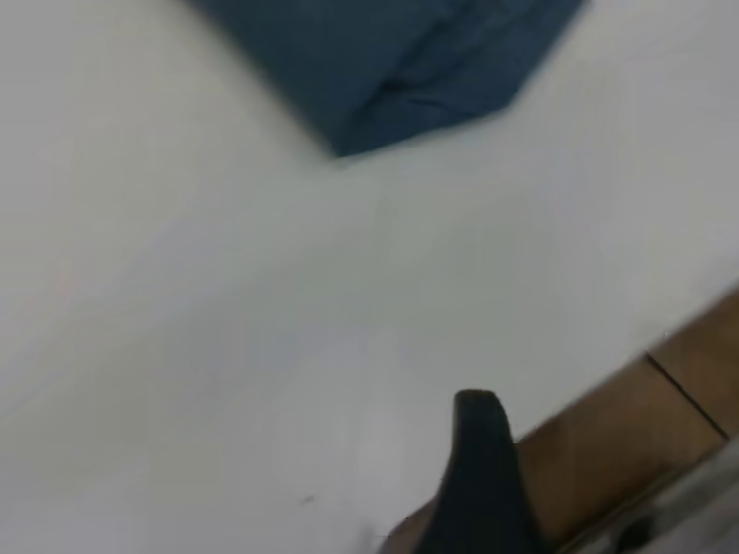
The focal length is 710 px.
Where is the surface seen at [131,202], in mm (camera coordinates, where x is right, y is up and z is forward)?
(-146, 50, 424)

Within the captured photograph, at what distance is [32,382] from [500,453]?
349 millimetres

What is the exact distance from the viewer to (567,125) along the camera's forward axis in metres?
0.461

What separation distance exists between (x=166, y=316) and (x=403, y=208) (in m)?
0.154

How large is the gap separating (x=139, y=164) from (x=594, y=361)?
0.976 ft

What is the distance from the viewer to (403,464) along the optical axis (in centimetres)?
39.1

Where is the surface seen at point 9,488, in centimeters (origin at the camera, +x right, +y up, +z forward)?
(-19.0, -10.5, 36.9)

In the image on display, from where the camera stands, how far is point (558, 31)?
47.5 centimetres

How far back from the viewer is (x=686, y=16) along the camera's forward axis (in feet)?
1.605

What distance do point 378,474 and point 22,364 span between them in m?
0.203

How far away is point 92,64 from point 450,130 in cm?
23.1

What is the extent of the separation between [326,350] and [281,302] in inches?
1.52

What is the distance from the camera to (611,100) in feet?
1.538

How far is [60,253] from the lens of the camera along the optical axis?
0.410 metres

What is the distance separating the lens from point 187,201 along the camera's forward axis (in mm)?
427

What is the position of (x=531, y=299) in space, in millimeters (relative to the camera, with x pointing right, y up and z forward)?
(93, -8, 424)

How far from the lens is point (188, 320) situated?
1.322 ft

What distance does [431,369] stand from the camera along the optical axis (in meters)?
0.406
